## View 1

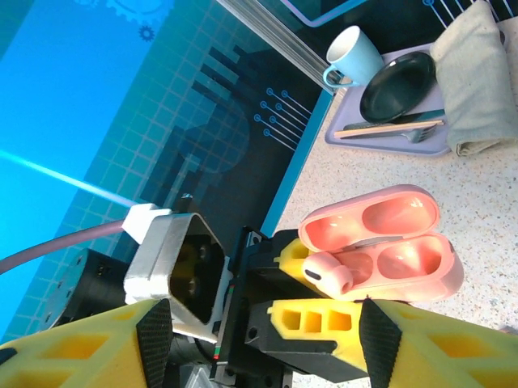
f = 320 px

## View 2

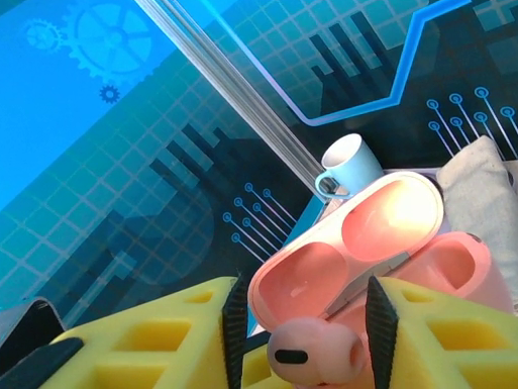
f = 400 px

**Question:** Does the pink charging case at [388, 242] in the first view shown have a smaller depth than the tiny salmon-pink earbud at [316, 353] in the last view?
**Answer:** no

